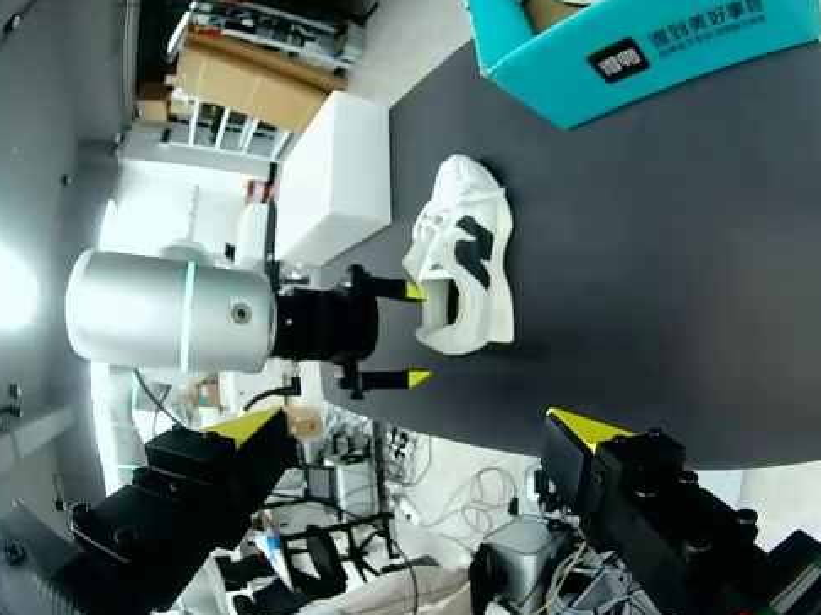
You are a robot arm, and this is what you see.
- For a two-finger grasp, how wide is the white sneaker located at (455,257)?
- Approx. 5.2 inches
- For the log: distance between the teal shoebox located at (581,71) and the white shoebox located at (335,176)?
- Approx. 19.3 inches
- What's the distance to the white sneaker located at (455,257) from the camera position?
- Approx. 17.2 inches
